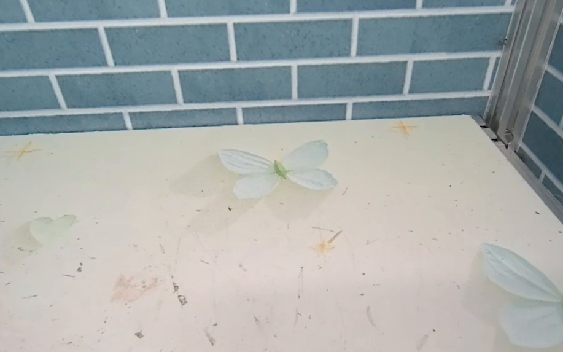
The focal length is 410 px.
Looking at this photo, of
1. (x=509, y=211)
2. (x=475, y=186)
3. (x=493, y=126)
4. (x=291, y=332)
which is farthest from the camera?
(x=493, y=126)

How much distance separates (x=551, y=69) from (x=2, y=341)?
505 mm

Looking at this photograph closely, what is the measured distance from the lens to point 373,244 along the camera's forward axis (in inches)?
11.46

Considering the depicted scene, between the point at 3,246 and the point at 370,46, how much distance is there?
0.371m

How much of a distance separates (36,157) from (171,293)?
0.778 feet

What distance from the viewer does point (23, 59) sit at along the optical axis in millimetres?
448

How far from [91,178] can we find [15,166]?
8.2 centimetres

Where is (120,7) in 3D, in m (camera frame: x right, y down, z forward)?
(-0.152, -0.144, 0.426)

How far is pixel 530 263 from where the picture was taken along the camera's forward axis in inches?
10.67

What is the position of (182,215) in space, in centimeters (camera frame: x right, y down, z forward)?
(-7.7, 3.2, 32.8)

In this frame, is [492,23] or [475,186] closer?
[475,186]

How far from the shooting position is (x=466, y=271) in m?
0.267

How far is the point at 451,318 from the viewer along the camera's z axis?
0.776 feet

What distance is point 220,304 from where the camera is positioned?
9.93 inches

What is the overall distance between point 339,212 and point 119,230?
0.169 meters

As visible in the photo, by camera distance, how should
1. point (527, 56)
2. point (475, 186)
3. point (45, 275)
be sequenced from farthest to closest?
point (527, 56) > point (475, 186) > point (45, 275)

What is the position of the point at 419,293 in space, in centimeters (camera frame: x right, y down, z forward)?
(8.8, 7.1, 25.3)

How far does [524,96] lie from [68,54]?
1.550 ft

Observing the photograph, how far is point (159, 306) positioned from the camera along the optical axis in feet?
0.830

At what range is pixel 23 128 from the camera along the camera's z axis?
0.482m

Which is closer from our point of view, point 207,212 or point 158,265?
point 158,265

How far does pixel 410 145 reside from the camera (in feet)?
1.328

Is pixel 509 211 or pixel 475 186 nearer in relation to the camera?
pixel 509 211
